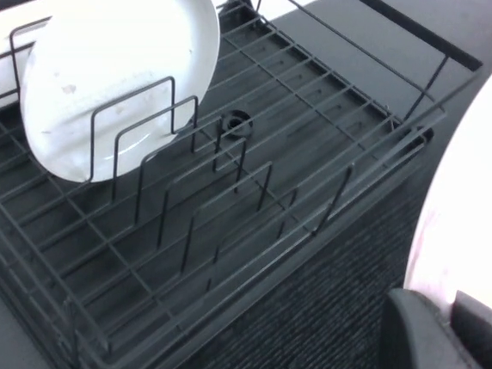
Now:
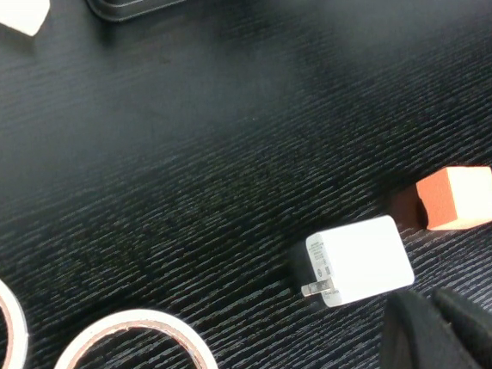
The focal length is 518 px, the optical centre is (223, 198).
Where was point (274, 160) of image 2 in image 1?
out of view
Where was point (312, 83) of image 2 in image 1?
out of view
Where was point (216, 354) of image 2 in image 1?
out of view
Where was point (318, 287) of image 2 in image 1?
out of view
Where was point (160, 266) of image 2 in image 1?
out of view
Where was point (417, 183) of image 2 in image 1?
out of view
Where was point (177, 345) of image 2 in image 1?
out of view
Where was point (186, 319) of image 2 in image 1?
out of view
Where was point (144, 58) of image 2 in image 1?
out of view
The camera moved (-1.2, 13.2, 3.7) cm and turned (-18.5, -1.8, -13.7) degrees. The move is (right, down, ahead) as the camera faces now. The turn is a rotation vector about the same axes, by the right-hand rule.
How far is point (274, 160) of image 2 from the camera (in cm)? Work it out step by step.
Match in image 1: out of view, so can't triangulate
Depth by eye ~ 36.5 cm
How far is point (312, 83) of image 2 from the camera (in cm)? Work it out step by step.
Match in image 1: out of view, so can't triangulate
Depth by eye ~ 39.3 cm
